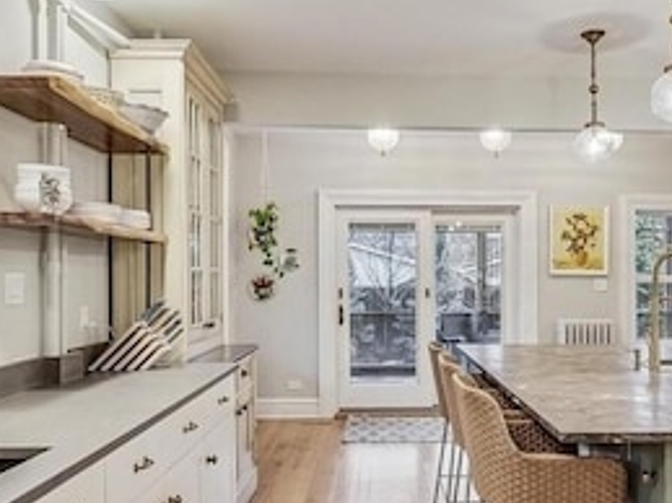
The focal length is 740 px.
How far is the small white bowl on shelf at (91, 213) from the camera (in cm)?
256.4
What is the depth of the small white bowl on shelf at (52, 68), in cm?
231.2
